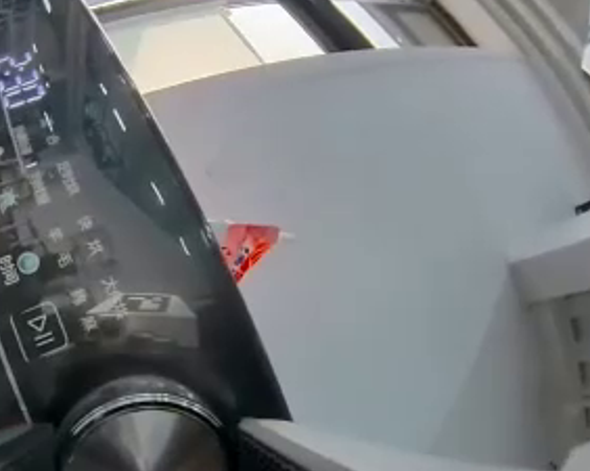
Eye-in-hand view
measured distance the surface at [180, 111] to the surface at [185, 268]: 42.0in.
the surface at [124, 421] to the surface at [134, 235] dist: 2.4in.
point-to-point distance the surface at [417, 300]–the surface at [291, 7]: 76.5in.
